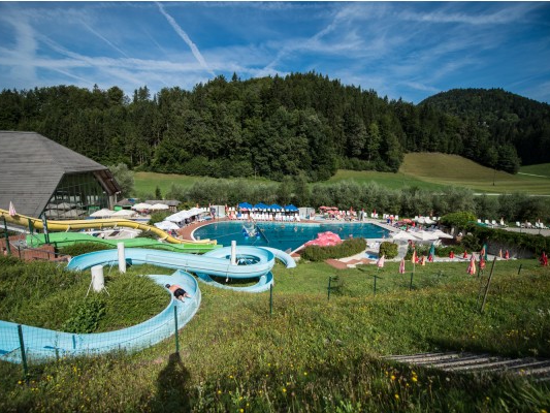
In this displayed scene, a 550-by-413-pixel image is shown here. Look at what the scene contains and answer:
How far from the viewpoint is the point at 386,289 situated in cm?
1219

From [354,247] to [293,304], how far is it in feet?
47.2

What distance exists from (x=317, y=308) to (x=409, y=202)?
3452 centimetres

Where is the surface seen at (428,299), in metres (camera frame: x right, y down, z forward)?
(4.44, 2.70, 8.49)

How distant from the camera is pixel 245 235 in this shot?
27892 mm

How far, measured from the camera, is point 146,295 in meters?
8.69

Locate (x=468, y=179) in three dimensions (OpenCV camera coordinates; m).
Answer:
(44.74, -6.36, 68.23)

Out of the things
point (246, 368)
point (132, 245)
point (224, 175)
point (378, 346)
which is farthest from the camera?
point (224, 175)

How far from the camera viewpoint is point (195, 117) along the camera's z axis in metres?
67.9

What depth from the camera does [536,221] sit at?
35232mm

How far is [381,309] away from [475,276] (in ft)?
32.1

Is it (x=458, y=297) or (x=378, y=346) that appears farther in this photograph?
(x=458, y=297)

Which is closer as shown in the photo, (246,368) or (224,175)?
(246,368)

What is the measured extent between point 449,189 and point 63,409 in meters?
43.6

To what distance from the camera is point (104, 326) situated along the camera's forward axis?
738cm

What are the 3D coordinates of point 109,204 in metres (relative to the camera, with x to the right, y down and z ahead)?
(-18.80, -0.19, 31.59)

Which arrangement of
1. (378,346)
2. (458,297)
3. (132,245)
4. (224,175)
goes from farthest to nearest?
(224,175)
(132,245)
(458,297)
(378,346)

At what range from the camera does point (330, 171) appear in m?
65.0

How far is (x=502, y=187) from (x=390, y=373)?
2674 inches

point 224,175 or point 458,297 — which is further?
point 224,175

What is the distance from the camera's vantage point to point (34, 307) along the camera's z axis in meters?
7.40

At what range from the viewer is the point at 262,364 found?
471cm

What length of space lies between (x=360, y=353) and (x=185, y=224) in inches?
1083
